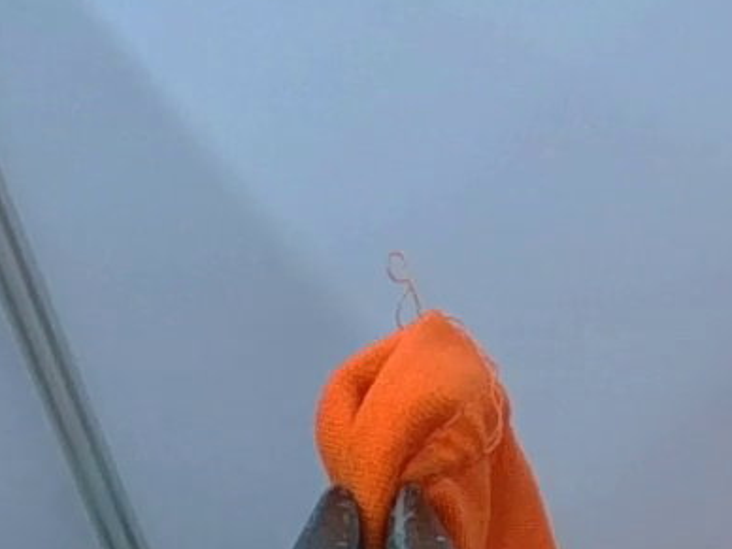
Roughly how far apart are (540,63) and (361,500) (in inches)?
24.23

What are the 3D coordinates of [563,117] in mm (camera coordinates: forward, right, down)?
(732, 118, -92)

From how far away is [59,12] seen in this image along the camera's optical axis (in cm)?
90.0

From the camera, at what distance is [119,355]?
3.500ft

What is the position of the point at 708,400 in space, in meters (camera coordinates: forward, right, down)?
(0.777, 0.221, 0.082)

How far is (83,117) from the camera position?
3.099ft

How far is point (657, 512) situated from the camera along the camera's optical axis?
842 mm

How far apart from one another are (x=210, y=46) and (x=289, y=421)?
318 mm

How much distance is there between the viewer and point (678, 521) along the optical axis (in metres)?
0.84

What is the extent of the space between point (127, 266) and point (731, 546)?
51.8cm

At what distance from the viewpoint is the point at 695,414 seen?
787 millimetres

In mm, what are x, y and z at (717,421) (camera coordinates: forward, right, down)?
(781, 229, 96)

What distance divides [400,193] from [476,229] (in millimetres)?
58

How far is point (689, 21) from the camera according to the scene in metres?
0.66

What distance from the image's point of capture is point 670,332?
30.10 inches

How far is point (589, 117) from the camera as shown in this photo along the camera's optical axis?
72.3 cm

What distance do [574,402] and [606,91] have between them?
0.23 meters
